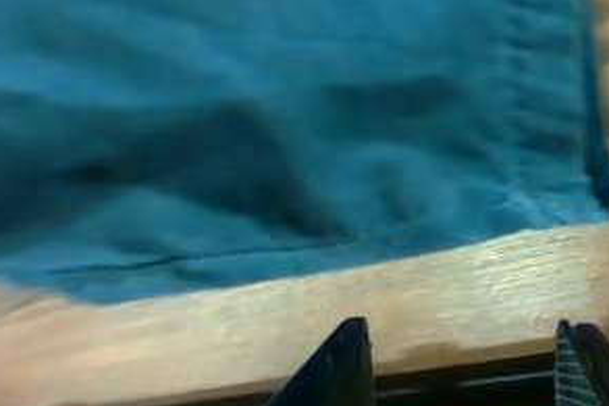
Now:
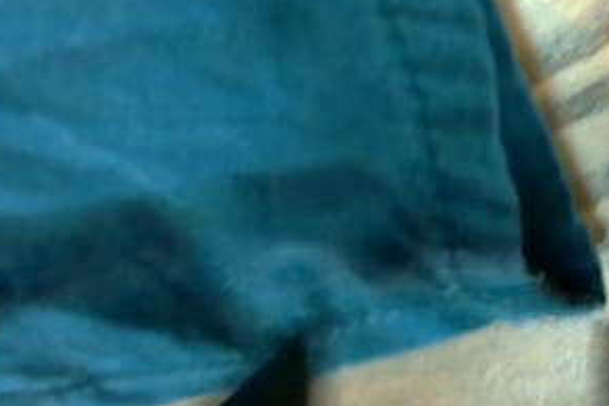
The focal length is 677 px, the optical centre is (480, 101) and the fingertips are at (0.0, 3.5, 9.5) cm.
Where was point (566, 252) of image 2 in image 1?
[600, 167]
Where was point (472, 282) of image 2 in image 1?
[533, 179]
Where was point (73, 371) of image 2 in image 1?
[160, 250]
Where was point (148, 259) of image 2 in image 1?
[239, 155]
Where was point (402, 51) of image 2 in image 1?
out of view
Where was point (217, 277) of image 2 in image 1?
[298, 174]
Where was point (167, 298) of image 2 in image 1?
[251, 191]
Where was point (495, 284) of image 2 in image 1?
[552, 181]
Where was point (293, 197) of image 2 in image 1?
[383, 104]
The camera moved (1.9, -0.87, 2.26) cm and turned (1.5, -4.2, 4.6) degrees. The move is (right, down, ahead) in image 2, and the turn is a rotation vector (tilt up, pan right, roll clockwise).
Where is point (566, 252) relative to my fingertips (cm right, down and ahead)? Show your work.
Match in image 1: (600, 167)
Lens distortion: small
Without the rotation = (600, 167) rotated by (-1.5, 4.2, -4.6) degrees = (658, 174)
Disparity in x = 658 - 566 = 92 px
Pixels from centre = 658 - 480 = 178 px
Depth = (focal length * move right - pixels from centre * move ahead) / disparity = (677 * 1.9 - 178 * 2.26) / 92 = (1286.3 - 402.28) / 92 = 884.02 / 92 = 9.6 cm
Right of the camera = (x - centre x) * depth / focal length = (566 - 480) * 9.6 / 677 = 1.2 cm
Down from the camera = (y - centre y) * depth / focal length = (252 - 101) * 9.6 / 677 = 2.1 cm
Offset = (right, down, depth) - fingertips = (1.2, 2.1, 9.6) - (0.0, 3.5, 9.5) = (1.2, -1.4, 0.1) cm
Between the fingers? maybe
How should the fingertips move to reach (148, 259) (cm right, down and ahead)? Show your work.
Match in image 1: (239, 155)
Lens distortion: small
Without the rotation = (239, 155) rotated by (-1.5, 4.2, -4.6) degrees = (299, 188)
Disparity in x = 299 - 148 = 151 px
Pixels from centre = 299 - 480 = -181 px
Depth = (focal length * move right - pixels from centre * move ahead) / disparity = (677 * 1.9 - (-181) * 2.26) / 151 = (1286.3 - (-409.06)) / 151 = 1695.36 / 151 = 11.2 cm
Right of the camera = (x - centre x) * depth / focal length = (148 - 480) * 11.2 / 677 = -5.5 cm
Down from the camera = (y - centre y) * depth / focal length = (259 - 101) * 11.2 / 677 = 2.6 cm
Offset = (right, down, depth) - fingertips = (-5.5, 2.6, 11.2) - (0.0, 3.5, 9.5) = (-5.5, -0.9, 1.7) cm
Between the fingers? no
